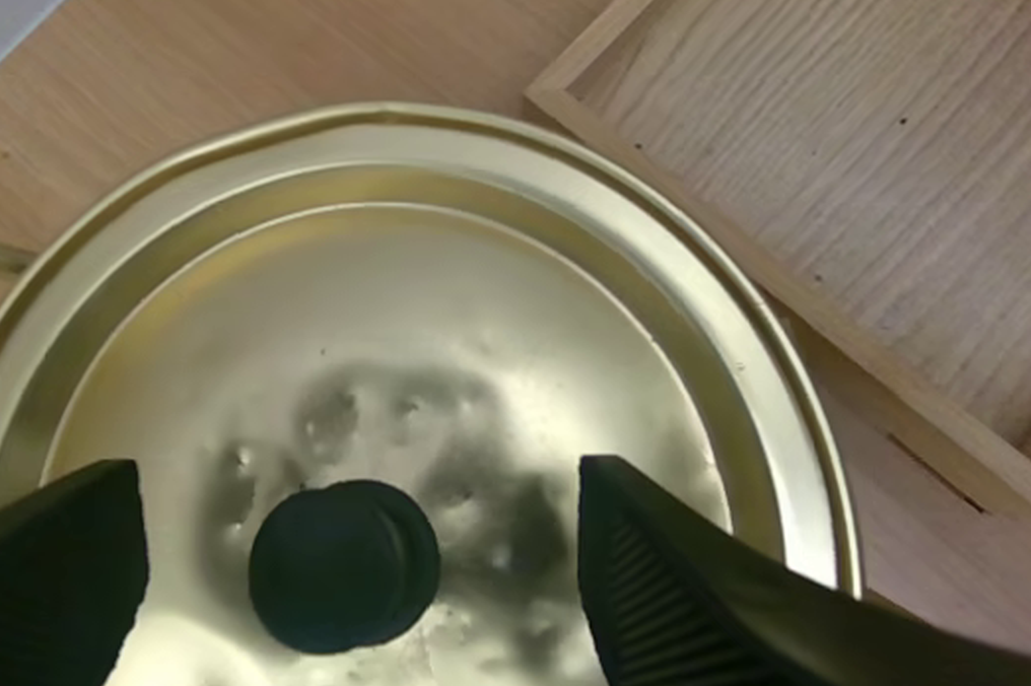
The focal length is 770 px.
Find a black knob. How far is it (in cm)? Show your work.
Pixel: (343, 566)
Edges: (326, 488), (360, 646)
Size in the image = √((360 - 326)² + (646 - 488)²) = 162 px
Physical size ≈ 2.3 cm
Depth = focal length × physical size / size in the image = 770 × 2.3 / 162 = 10.9 cm
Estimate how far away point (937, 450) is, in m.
0.186
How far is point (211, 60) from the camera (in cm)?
24.2
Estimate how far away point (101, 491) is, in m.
0.103
